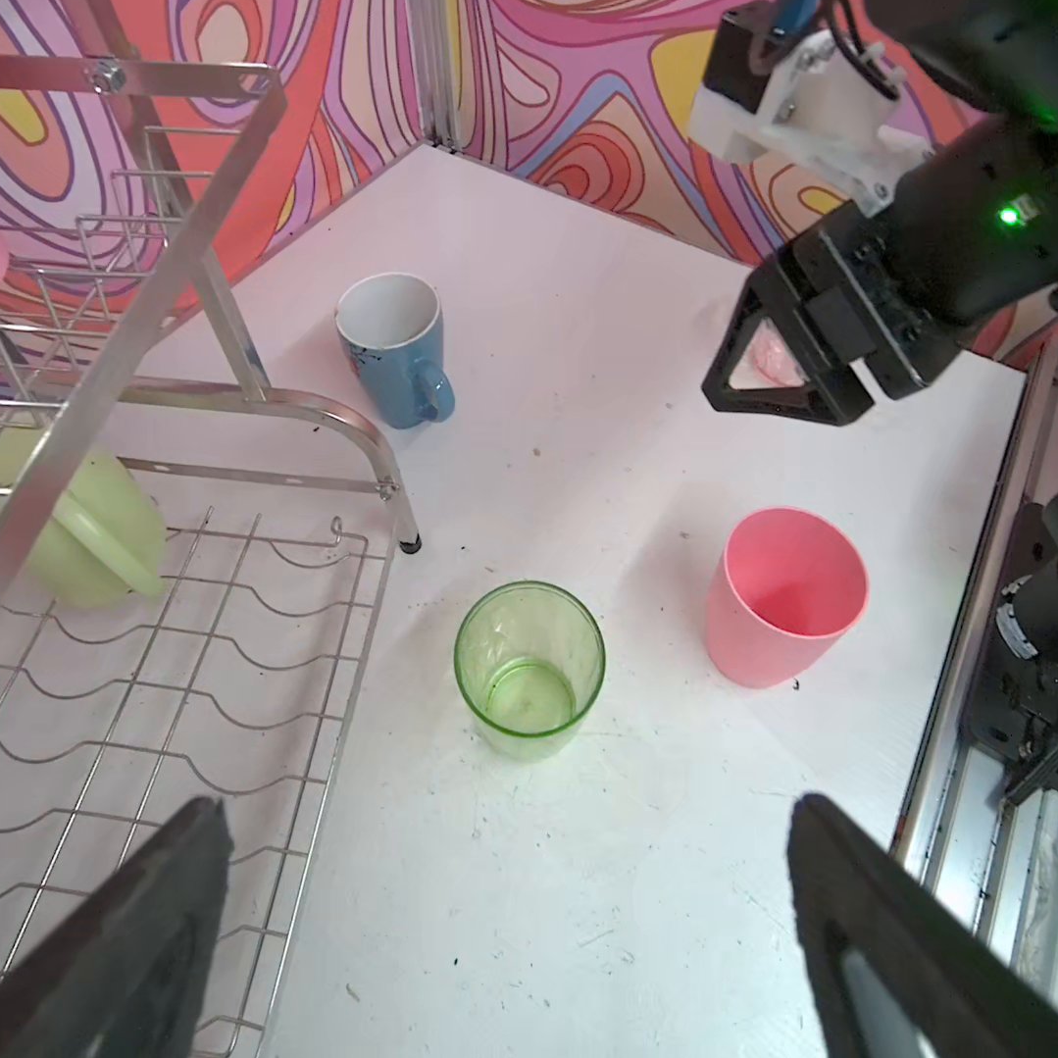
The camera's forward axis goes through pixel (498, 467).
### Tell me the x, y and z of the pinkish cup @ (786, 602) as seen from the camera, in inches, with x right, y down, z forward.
(7.4, 3.4, 17.4)

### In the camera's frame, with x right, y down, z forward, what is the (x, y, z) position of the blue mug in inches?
(-4.0, -4.5, 21.6)

